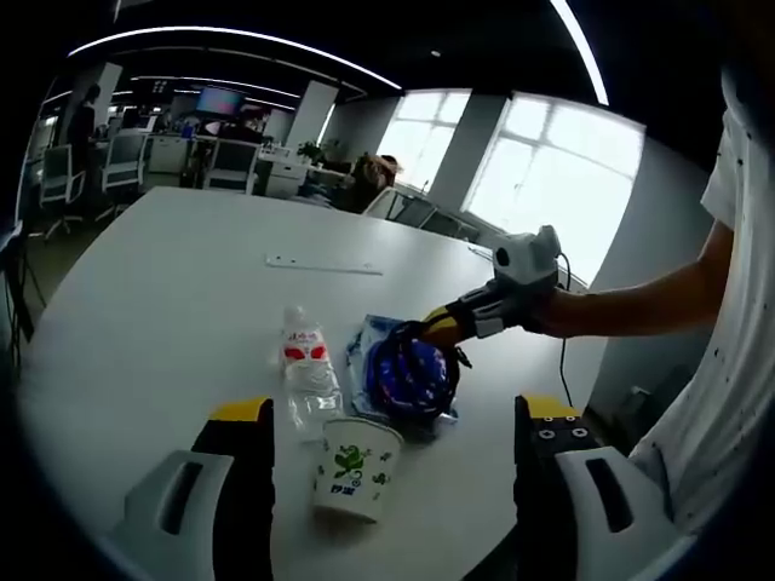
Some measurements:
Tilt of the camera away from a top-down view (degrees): 65
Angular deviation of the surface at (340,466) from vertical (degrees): 58
